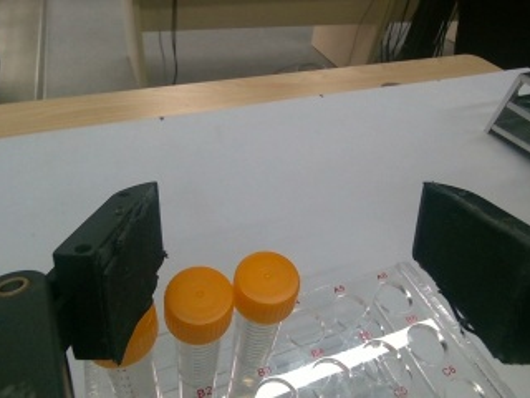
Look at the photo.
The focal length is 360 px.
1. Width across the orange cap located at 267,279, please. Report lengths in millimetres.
About 20 mm across.
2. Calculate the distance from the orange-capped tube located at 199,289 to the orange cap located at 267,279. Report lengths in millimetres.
~21 mm
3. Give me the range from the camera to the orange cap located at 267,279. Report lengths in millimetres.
Roughly 111 mm from the viewpoint.
